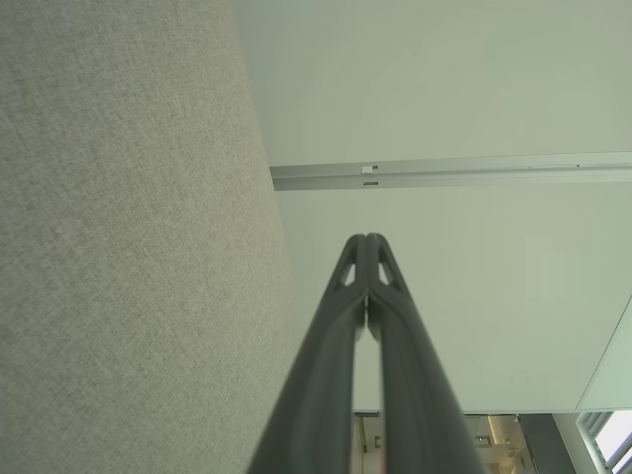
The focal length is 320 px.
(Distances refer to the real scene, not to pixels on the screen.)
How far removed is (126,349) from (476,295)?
87.9cm

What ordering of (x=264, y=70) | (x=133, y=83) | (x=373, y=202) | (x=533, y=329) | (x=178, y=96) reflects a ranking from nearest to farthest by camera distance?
(x=133, y=83), (x=178, y=96), (x=264, y=70), (x=373, y=202), (x=533, y=329)

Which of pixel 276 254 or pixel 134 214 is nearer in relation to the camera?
pixel 134 214

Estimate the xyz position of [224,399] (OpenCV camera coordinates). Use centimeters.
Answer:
(-7.7, 14.0, 29.0)

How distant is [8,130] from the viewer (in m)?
0.134

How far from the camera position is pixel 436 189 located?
0.717 m

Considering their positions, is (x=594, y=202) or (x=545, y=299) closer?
(x=594, y=202)

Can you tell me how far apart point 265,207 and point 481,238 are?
0.598 meters

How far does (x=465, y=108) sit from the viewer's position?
0.598 metres

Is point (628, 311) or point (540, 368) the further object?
point (540, 368)

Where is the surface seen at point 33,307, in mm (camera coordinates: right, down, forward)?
(-118, 30, 146)

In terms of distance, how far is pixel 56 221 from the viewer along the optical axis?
15.4 centimetres

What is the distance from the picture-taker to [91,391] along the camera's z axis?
0.172 meters

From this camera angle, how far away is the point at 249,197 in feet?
1.143

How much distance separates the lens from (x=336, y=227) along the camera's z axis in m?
0.831

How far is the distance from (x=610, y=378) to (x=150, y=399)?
4.430 ft

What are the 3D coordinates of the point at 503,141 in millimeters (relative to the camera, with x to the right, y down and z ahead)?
(392, -200, 617)

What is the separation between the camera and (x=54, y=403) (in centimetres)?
15.4

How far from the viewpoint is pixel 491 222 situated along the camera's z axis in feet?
2.404

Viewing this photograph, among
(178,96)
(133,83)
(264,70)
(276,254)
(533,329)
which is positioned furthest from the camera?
(533,329)

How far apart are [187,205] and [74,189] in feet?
0.280

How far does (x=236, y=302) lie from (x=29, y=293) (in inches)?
7.09

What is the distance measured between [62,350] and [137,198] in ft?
0.282
